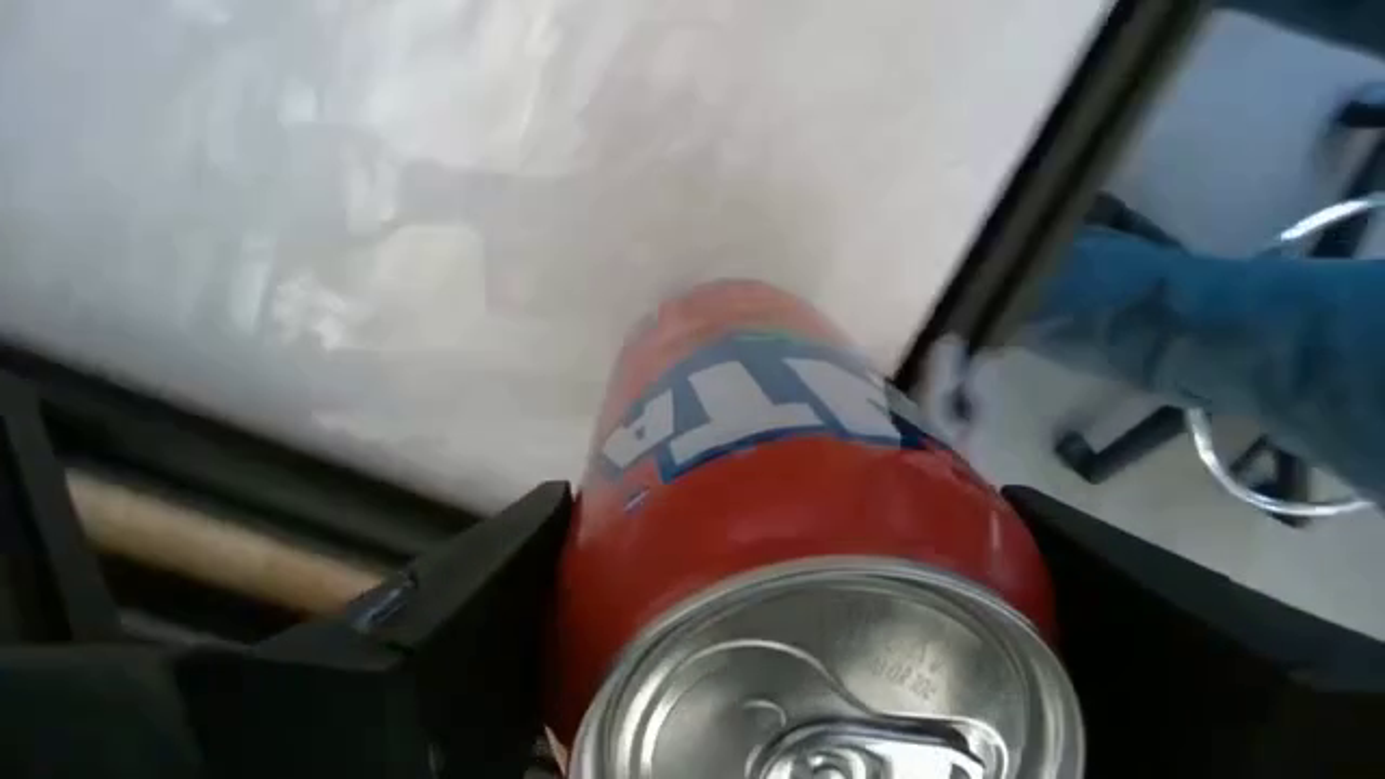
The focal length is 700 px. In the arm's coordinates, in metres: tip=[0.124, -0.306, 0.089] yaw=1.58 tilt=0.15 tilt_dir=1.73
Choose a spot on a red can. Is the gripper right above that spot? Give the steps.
Red can: pixel (801, 544)
Going straight down, the gripper lands at: (763, 518)
Offset right in the picture ≈ -0.006 m, after correcting for the viewing angle (in raw pixels, the point is right of the landing spot)
Offset up in the picture ≈ 0.018 m, after correcting for the viewing angle (in raw pixels, the point is below the landing spot)
Picture right, in the arm's axes = (cos(yaw), sin(yaw)) = (cos(1.58), sin(1.58)) = (-0.009, 1.000)
Picture up, in the arm's axes = (-sin(yaw), cos(yaw)) = (-1.000, -0.009)
Move = offset right × picture right + offset up × picture up = -0.006 × (-0.009, 1.000) + 0.018 × (-1.000, -0.009) = (-0.018, -0.006) m
Target = tip + move = (0.124, -0.306) + (-0.018, -0.006) = (0.106, -0.312) m
Length of the move = √((-0.018)² + (-0.006)²) = 0.019 m
Lined up (within 0.02 m)? 0.019 < 0.02, so yes
